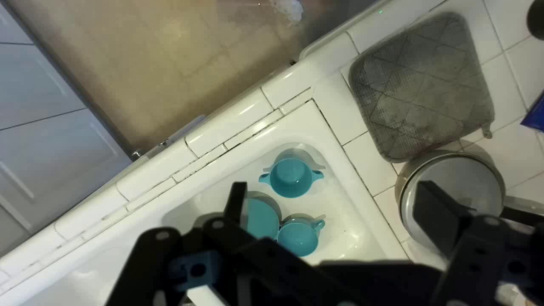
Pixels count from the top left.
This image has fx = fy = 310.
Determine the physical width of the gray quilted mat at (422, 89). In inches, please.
7.6 inches
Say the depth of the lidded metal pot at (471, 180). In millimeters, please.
473 millimeters
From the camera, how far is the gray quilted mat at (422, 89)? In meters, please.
0.489 meters
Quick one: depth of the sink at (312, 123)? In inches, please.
20.5 inches
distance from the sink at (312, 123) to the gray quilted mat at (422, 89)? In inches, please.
7.0 inches
